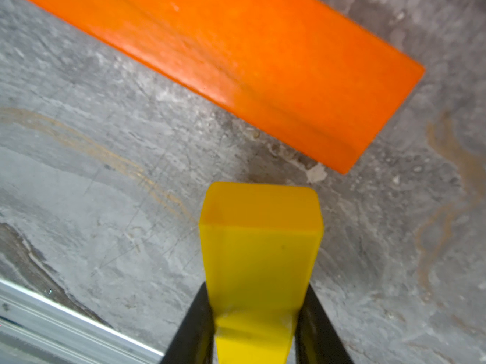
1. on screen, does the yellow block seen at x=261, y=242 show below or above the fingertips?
Above.
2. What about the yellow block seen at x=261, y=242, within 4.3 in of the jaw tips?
Yep.
